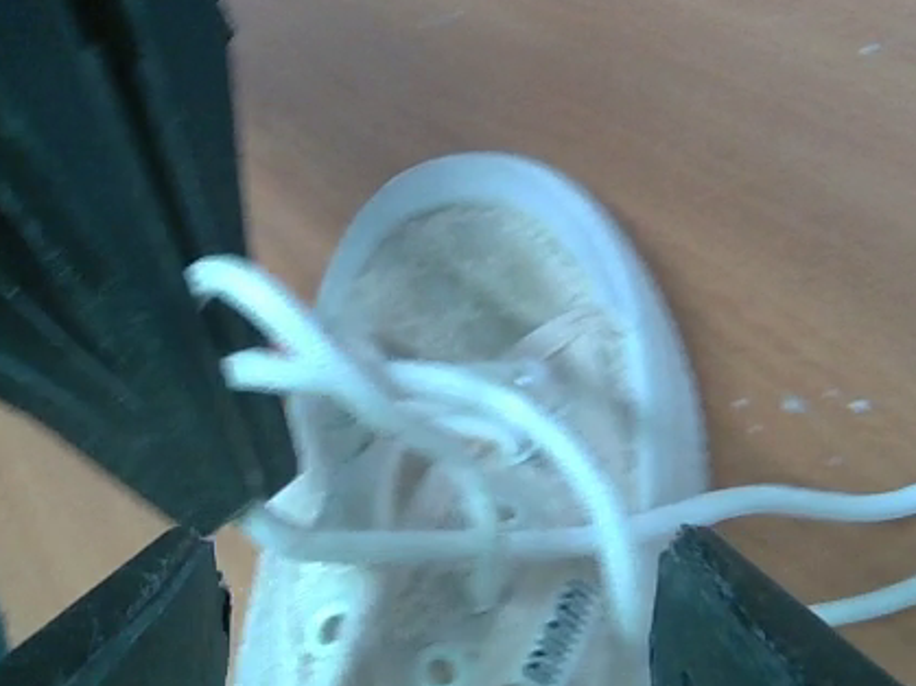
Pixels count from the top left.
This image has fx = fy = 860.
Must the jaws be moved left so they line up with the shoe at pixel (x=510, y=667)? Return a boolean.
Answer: false
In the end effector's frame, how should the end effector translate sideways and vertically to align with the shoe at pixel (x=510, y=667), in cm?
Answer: 1.2 to the right / 5.0 down
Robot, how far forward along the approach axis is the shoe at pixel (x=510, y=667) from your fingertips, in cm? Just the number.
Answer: 2.9
